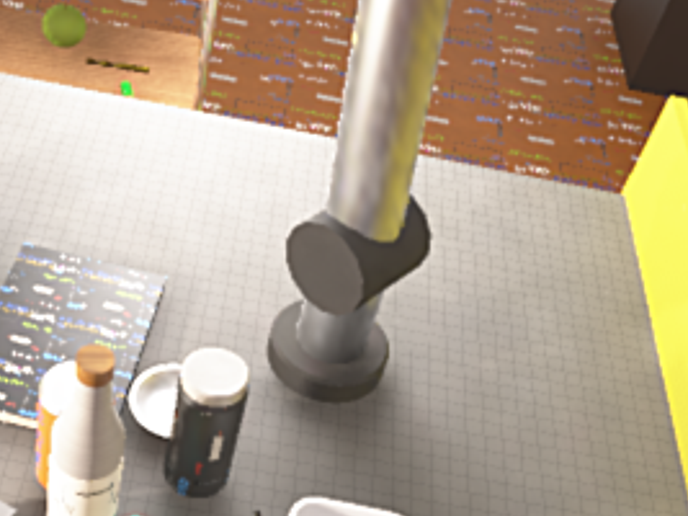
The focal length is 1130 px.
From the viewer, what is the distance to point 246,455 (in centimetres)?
110.2

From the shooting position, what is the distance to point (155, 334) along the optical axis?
1.20 meters

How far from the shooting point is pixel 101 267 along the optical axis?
4.032 ft

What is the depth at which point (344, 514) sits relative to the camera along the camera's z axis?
3.223 ft

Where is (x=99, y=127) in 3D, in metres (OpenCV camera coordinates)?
(-0.313, -0.165, 1.437)

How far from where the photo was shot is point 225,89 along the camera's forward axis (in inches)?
113.86

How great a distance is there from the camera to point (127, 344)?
115.3 cm

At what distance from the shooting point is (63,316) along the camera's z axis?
45.79 inches

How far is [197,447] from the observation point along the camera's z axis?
994 millimetres

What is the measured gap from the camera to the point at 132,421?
1.10 metres

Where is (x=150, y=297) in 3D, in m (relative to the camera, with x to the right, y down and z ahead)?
(-0.210, 0.043, 1.210)
